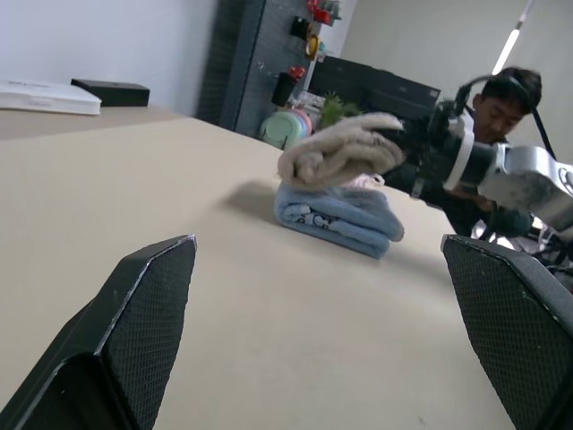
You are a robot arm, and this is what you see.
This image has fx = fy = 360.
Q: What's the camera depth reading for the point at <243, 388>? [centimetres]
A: 18.3 cm
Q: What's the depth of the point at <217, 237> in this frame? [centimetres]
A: 32.9 cm
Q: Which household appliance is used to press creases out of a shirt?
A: An iron
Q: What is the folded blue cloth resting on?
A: The beige tabletop
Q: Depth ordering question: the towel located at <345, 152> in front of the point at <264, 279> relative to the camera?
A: no
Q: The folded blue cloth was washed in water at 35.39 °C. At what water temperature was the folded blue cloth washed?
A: It was washed in water at 35.39 °C.
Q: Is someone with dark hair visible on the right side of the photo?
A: Yes, a person with dark hair is visible on the right.
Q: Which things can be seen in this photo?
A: Folded cloths, a table, a robot arm, a person, boxes, a plant and gripper jaws
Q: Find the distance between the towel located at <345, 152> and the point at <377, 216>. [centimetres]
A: 8.3 cm
